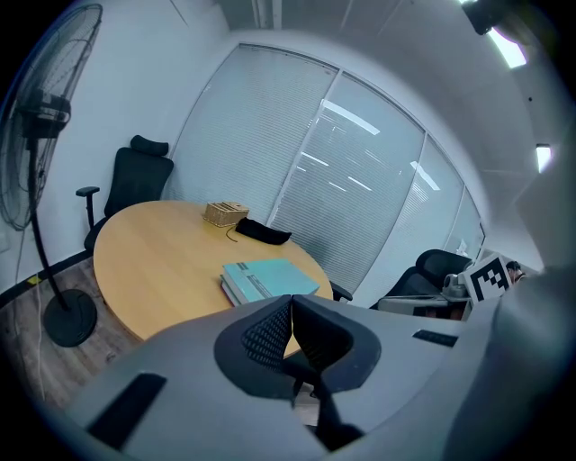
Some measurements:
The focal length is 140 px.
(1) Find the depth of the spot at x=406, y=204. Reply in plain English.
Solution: The z-distance from the camera to the spot at x=406, y=204 is 1.057 metres.
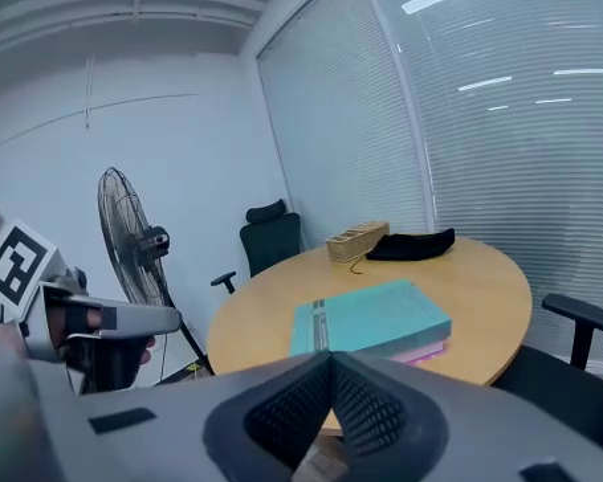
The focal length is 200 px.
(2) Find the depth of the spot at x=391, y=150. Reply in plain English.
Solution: The z-distance from the camera to the spot at x=391, y=150 is 0.873 metres.
